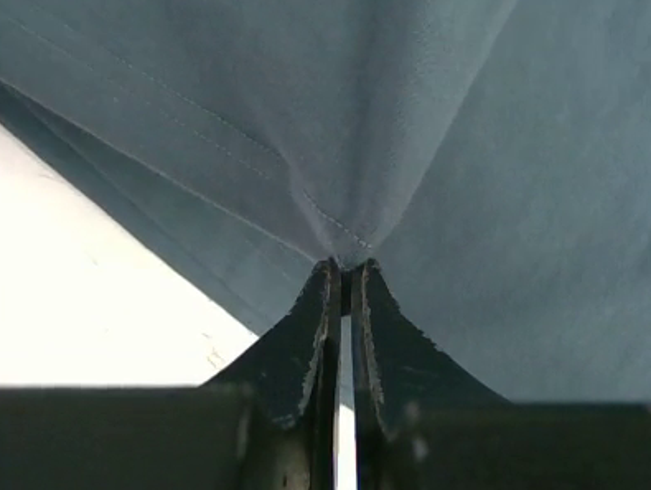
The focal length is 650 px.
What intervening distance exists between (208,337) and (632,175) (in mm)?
161

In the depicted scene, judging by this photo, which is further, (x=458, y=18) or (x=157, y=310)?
(x=157, y=310)

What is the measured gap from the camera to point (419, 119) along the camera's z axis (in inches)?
7.94

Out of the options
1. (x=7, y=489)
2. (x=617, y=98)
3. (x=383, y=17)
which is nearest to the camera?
(x=7, y=489)

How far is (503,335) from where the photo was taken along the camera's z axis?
249 mm

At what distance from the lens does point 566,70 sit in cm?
20.6

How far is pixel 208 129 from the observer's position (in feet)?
0.64

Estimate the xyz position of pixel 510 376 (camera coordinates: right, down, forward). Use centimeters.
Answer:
(7.3, 5.2, 25.8)

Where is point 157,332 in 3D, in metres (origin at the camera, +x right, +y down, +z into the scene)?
(-0.057, 0.029, 0.225)

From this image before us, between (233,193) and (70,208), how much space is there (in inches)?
1.97

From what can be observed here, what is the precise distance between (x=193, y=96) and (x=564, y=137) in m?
0.12

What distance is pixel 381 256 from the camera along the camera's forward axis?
0.23 meters

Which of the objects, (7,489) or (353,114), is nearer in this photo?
(7,489)

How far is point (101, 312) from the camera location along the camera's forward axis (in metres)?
0.22

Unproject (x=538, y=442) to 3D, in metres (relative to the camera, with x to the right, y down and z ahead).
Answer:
(0.011, 0.010, 0.033)

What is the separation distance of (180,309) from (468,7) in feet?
0.45

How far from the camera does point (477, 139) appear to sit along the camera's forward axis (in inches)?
8.35

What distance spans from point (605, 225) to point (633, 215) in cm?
1.1

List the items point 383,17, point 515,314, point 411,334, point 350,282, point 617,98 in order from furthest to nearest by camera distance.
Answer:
1. point 515,314
2. point 617,98
3. point 383,17
4. point 350,282
5. point 411,334

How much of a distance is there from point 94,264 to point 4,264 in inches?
1.06

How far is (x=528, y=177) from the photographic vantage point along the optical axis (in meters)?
0.22

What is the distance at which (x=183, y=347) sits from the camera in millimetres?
229
